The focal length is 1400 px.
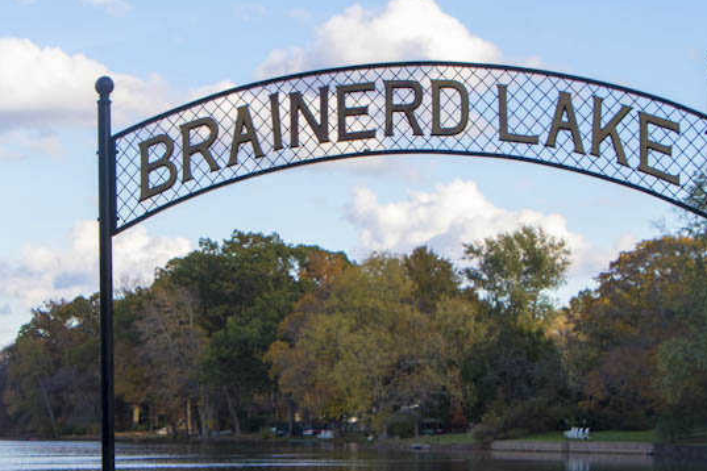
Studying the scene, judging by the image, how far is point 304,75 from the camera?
19.4ft

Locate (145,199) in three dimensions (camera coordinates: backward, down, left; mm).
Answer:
(-5956, -155, 889)

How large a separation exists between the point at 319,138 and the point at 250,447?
227ft

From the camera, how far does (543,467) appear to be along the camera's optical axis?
45192 millimetres

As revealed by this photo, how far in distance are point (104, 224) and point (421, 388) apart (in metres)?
66.3

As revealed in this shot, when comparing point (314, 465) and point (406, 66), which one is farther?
point (314, 465)

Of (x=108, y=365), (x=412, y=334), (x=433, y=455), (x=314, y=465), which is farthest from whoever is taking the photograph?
(x=412, y=334)

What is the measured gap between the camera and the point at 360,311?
242ft

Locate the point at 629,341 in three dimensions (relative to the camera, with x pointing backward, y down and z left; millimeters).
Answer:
(-63355, 4777, -12404)

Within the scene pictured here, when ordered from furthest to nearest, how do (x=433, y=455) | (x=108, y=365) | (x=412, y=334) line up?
1. (x=412, y=334)
2. (x=433, y=455)
3. (x=108, y=365)

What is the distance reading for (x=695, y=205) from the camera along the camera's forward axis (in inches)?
249

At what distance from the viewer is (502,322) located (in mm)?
75982

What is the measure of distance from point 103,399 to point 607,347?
63620mm

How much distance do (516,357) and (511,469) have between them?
2699 centimetres

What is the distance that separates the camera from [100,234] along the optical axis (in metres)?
5.80

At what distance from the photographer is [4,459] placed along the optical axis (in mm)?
61018

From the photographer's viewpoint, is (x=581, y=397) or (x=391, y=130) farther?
(x=581, y=397)

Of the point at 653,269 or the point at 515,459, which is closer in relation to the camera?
the point at 515,459

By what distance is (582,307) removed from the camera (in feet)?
252

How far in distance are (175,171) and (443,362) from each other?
66.2 m

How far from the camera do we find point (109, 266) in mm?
5712

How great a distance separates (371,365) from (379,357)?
0.65 m

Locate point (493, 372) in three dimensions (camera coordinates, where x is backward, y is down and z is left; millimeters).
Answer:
(-71116, 6987, -7072)
